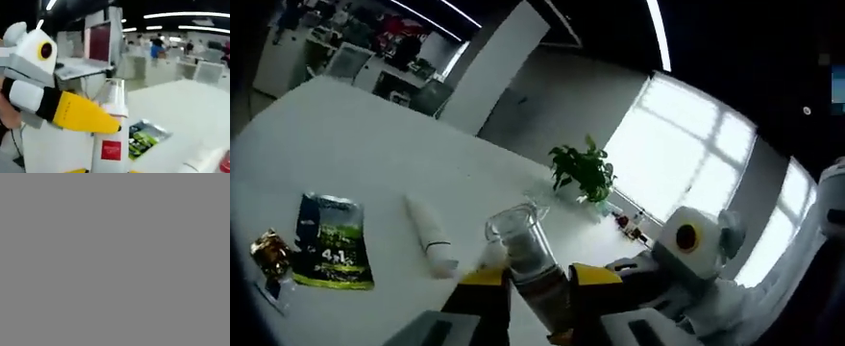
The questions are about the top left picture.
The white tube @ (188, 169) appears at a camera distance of 21.0 centimetres.
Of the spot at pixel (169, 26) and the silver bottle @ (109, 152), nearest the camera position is the silver bottle @ (109, 152).
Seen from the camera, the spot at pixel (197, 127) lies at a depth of 39.8 centimetres.
